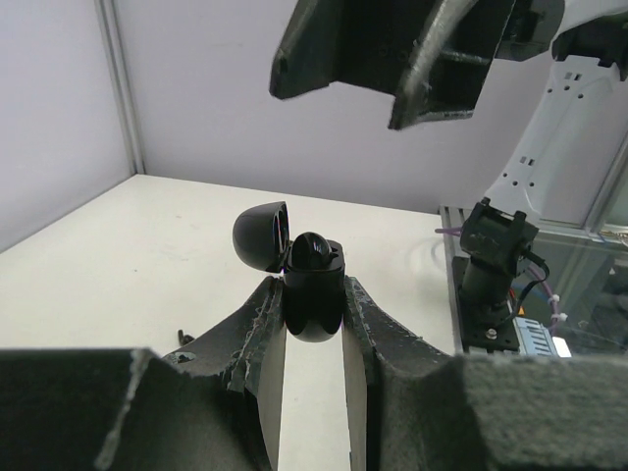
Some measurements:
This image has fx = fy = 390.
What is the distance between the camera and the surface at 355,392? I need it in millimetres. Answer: 92mm.
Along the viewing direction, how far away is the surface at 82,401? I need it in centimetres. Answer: 3.2cm.
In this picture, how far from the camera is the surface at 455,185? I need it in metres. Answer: 0.808m.
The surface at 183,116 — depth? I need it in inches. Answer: 34.1in.
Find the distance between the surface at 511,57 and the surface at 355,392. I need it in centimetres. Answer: 29.5cm.
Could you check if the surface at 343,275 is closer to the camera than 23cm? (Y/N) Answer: Y.
